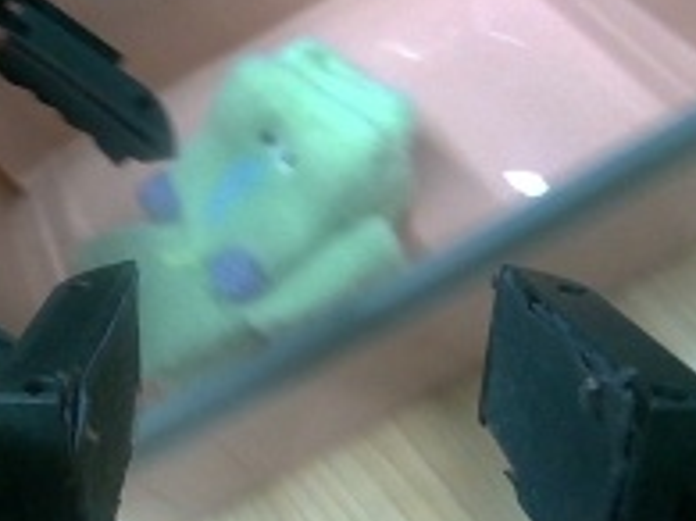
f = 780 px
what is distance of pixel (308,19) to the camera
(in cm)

I'd say 33.0 centimeters.

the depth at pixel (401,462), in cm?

Around 23.3 centimeters.

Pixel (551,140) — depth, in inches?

11.0 inches.

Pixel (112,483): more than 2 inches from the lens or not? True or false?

true

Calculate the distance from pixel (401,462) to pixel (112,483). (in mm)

Around 161 millimeters, point to point.

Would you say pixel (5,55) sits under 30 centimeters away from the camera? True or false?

true

